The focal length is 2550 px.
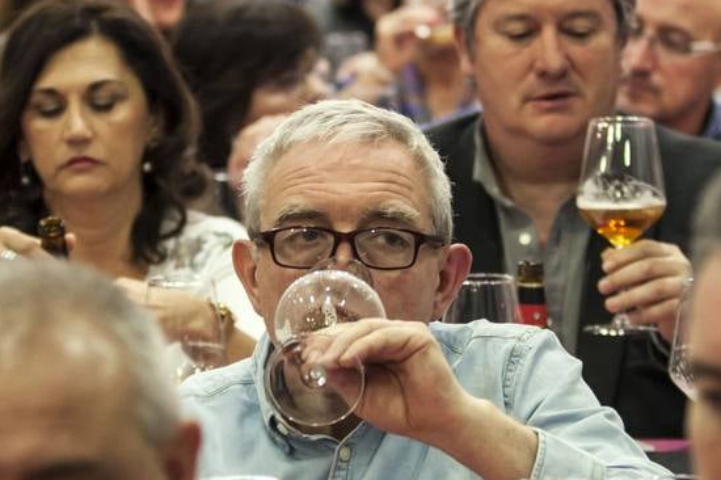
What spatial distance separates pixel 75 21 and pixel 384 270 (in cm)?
182

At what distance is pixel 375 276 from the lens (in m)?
3.47

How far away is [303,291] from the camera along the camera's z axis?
10.1ft

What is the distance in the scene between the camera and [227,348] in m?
4.59

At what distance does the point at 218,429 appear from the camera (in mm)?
3410

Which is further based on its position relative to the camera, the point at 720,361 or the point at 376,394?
the point at 376,394

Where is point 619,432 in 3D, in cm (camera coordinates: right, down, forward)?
(34, 25, 337)

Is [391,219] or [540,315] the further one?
[540,315]

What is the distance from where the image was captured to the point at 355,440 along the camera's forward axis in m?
3.33

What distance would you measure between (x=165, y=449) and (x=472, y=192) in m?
3.02

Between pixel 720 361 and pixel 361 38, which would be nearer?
pixel 720 361

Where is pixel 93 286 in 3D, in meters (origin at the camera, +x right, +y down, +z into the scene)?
(-0.22, 0.04, 2.10)

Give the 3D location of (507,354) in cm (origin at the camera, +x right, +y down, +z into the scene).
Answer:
(20, 15, 344)

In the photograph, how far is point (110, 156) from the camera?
5.06m

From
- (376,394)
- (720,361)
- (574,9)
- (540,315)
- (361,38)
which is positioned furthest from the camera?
(361,38)

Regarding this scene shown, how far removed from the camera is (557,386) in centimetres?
340

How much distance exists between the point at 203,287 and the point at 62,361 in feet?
9.27

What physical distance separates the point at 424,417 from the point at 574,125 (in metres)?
2.13

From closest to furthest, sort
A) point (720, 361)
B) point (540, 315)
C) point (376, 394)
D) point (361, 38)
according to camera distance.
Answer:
point (720, 361), point (376, 394), point (540, 315), point (361, 38)

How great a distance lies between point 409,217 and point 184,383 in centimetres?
39

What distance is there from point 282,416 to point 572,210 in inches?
76.9

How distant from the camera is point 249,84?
628cm

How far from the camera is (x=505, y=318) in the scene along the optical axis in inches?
155
